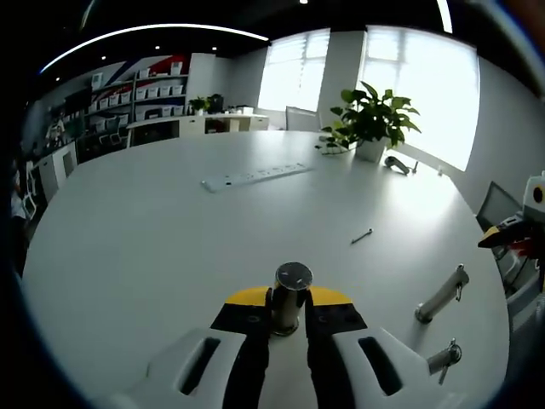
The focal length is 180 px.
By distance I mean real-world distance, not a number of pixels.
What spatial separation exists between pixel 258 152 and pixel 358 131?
414mm

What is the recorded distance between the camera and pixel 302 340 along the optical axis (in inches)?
4.32

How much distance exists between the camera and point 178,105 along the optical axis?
360.6 centimetres

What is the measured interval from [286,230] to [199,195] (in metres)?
0.154

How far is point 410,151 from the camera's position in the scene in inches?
72.56

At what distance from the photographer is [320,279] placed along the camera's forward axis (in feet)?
0.542

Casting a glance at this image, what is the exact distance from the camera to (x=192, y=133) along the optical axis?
7.397ft

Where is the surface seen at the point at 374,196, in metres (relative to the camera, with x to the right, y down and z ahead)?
(0.201, -0.026, 0.371)

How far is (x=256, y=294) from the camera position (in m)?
0.094

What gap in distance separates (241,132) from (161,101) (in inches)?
176.61

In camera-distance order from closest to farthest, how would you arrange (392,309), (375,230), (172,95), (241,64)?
(392,309) → (375,230) → (172,95) → (241,64)

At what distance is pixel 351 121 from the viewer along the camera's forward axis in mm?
668

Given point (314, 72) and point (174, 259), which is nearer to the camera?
point (174, 259)

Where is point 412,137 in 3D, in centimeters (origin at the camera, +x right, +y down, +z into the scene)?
(164.1, -90.7, 176.6)

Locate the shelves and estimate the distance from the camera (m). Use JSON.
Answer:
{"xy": [163, 89], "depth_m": 3.034}

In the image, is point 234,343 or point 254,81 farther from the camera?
point 254,81

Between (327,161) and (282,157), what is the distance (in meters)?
0.151

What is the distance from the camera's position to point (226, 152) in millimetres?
496
